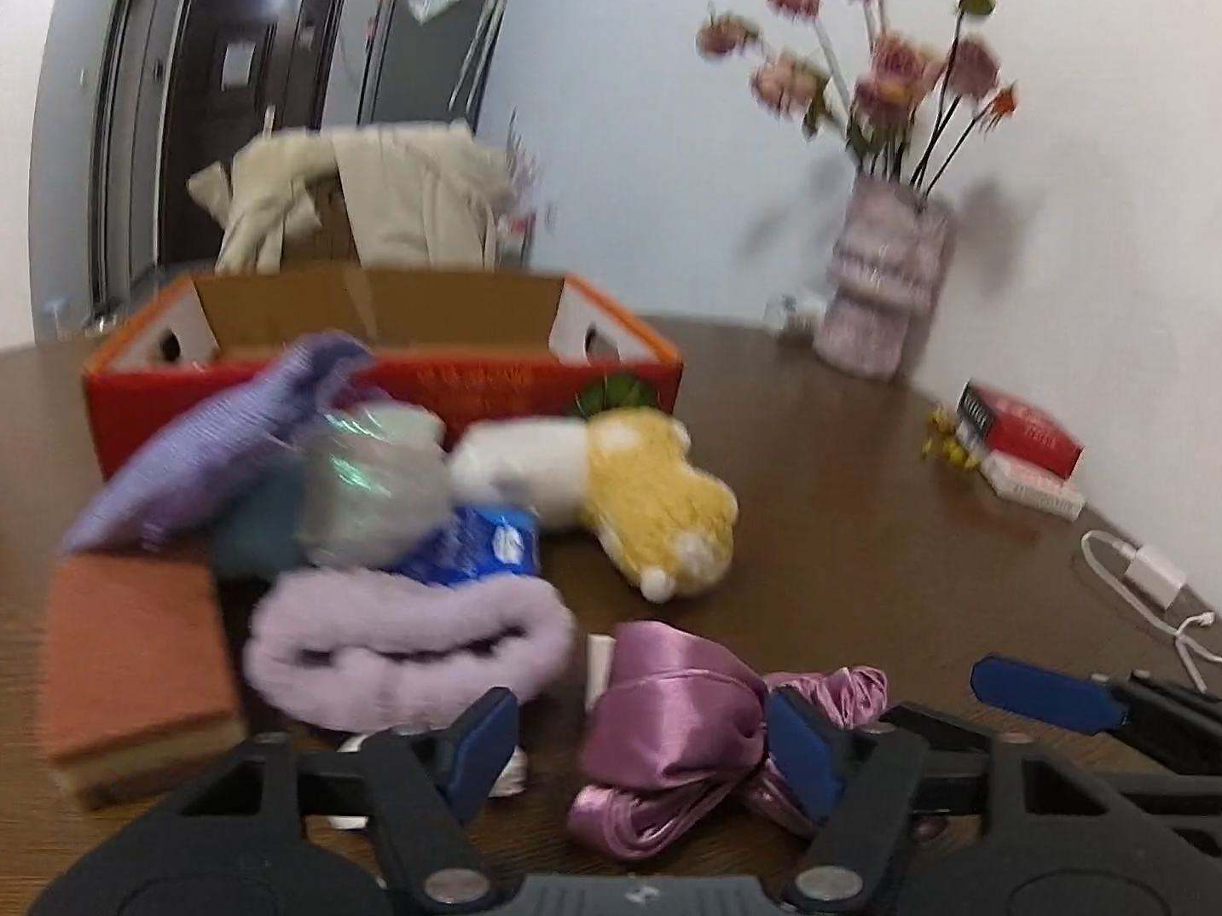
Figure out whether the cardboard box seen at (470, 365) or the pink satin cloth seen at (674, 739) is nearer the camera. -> the pink satin cloth
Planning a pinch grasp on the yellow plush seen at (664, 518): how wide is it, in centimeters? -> 5.2 cm
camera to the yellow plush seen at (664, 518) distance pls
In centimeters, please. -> 25.9 cm
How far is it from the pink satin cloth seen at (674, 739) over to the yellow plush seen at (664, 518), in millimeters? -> 121 mm
